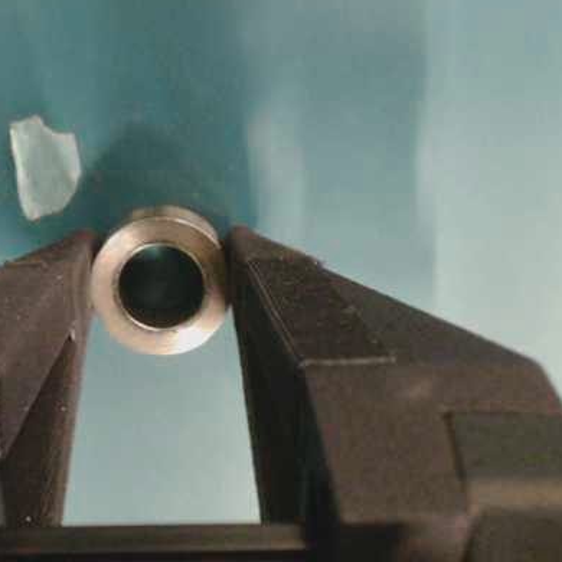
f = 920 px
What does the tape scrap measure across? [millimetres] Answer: 12
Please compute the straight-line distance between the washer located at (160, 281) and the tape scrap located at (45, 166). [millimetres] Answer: 32
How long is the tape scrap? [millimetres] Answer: 18
